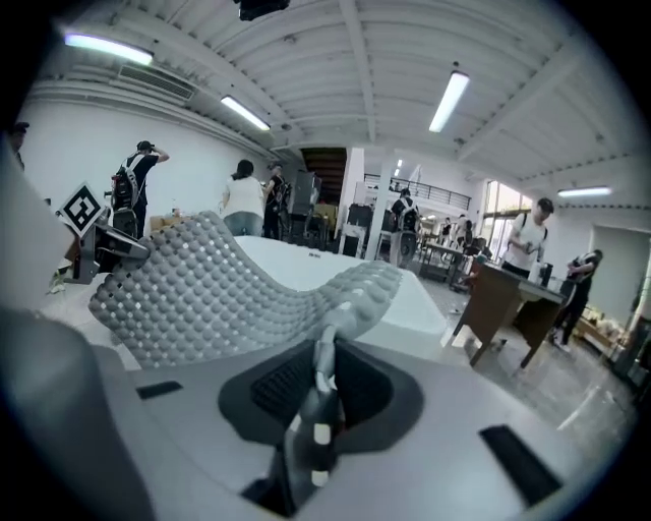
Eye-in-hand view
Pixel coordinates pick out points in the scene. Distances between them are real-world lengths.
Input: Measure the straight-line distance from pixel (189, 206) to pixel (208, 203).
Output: Estimated: 429mm.
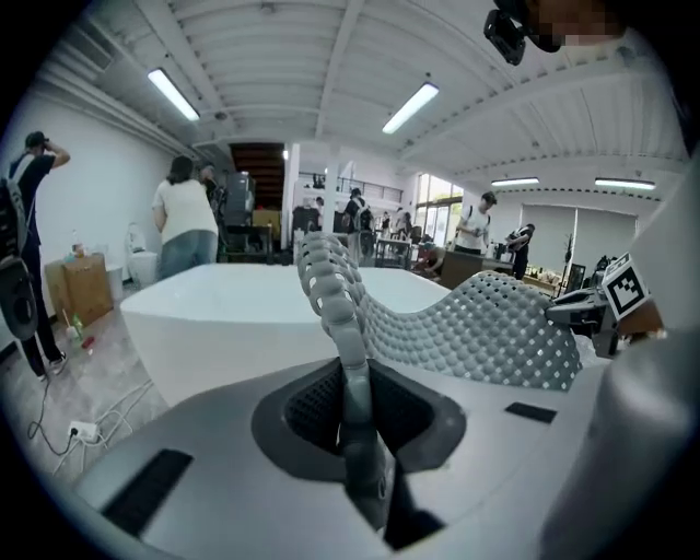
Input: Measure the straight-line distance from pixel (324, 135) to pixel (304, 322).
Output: Estimated: 3592mm.
